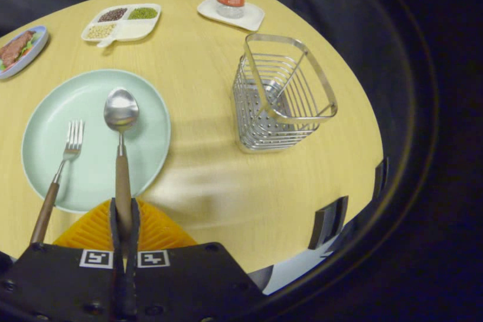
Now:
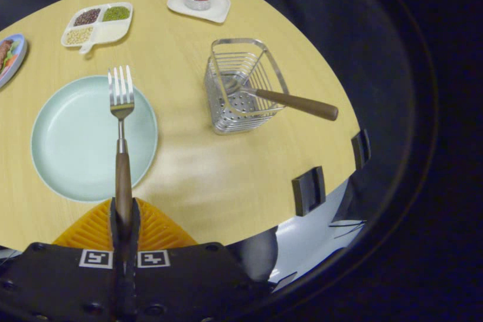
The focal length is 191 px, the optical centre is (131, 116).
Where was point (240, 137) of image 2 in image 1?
[267, 155]
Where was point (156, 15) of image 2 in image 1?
[184, 18]
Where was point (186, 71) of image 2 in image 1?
[212, 75]
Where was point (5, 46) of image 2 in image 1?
[26, 36]
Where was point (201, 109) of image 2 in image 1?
[225, 119]
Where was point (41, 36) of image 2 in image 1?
[63, 29]
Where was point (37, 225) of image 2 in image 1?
[14, 223]
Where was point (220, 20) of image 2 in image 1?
[253, 28]
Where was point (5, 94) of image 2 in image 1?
[16, 82]
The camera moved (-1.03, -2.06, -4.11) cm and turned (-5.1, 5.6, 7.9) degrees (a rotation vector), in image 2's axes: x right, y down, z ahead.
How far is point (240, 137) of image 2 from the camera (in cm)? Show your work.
Match in image 1: (267, 155)
Lens distortion: too large to triangulate
Depth ≈ 23.1 cm
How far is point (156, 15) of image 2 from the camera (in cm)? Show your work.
Match in image 1: (184, 18)
Lens distortion: too large to triangulate
Depth ≈ 37.1 cm
